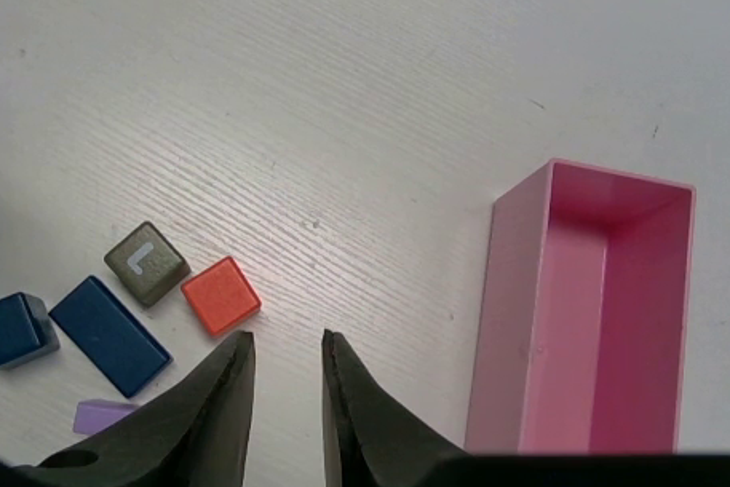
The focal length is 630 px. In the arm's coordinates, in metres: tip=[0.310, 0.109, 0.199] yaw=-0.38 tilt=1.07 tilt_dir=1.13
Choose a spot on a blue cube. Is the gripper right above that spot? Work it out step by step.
Blue cube: pixel (13, 332)
Going straight down, the gripper lands at: (267, 372)
Offset right in the picture ~ -0.121 m
Offset up in the picture ~ 0.016 m
Picture right, in the arm's axes = (cos(yaw), sin(yaw)) = (cos(-0.38), sin(-0.38)) = (0.929, -0.371)
Picture up, in the arm's axes = (-sin(yaw), cos(yaw)) = (0.371, 0.929)
Move = offset right * picture right + offset up * picture up = -0.121 * (0.929, -0.371) + 0.016 * (0.371, 0.929) = (-0.106, 0.060) m
New position = tip + move = (0.310, 0.109) + (-0.106, 0.060) = (0.204, 0.169) m
Length of the move = sqrt((-0.106)**2 + 0.060**2) = 0.122 m
Lined up (within 0.02 m)? 0.122 >= 0.02, so no
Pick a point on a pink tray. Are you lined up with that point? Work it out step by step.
Pink tray: pixel (577, 372)
Going straight down, the gripper lands at: (267, 372)
Offset right in the picture ~ 0.173 m
Offset up in the picture ~ 0.001 m
Picture right, in the arm's axes = (cos(yaw), sin(yaw)) = (cos(-0.38), sin(-0.38)) = (0.929, -0.371)
Picture up, in the arm's axes = (-sin(yaw), cos(yaw)) = (0.371, 0.929)
Move = offset right * picture right + offset up * picture up = 0.173 * (0.929, -0.371) + 0.001 * (0.371, 0.929) = (0.161, -0.063) m
New position = tip + move = (0.310, 0.109) + (0.161, -0.063) = (0.471, 0.046) m
Length of the move = sqrt(0.161**2 + (-0.063)**2) = 0.173 m
Lined up (within 0.02 m)? 0.173 >= 0.02, so no
